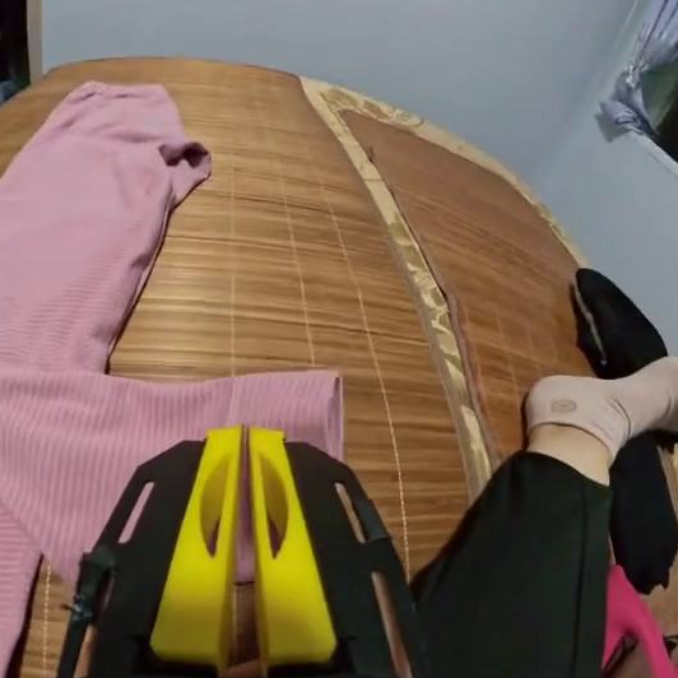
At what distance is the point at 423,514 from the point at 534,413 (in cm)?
23.5

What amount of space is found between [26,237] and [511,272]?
32.01 inches

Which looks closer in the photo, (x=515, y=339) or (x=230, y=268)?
(x=230, y=268)

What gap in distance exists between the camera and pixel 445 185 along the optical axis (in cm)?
89.2

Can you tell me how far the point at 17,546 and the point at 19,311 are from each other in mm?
223

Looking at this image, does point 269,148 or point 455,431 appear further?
point 269,148

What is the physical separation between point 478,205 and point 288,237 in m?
0.635

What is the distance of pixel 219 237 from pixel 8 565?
42.0cm

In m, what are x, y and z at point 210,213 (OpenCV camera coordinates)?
(-0.164, -0.180, 0.469)

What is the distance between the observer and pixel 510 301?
2.092 feet

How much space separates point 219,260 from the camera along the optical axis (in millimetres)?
411

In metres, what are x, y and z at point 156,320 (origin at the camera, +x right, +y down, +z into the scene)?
(-0.177, -0.026, 0.326)

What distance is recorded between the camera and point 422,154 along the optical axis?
100.5cm

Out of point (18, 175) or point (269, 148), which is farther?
point (269, 148)

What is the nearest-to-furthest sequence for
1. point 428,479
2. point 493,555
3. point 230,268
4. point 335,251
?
point 493,555
point 428,479
point 230,268
point 335,251

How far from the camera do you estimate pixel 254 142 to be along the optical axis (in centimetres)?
67.1

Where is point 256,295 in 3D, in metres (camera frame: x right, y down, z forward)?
(-0.089, -0.051, 0.395)

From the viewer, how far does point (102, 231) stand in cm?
35.3

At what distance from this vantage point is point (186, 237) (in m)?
0.420

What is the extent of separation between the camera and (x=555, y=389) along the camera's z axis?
0.455 m

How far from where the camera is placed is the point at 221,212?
0.477 m

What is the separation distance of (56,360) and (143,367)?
80 mm

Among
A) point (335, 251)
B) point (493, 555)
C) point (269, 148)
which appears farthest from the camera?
point (269, 148)
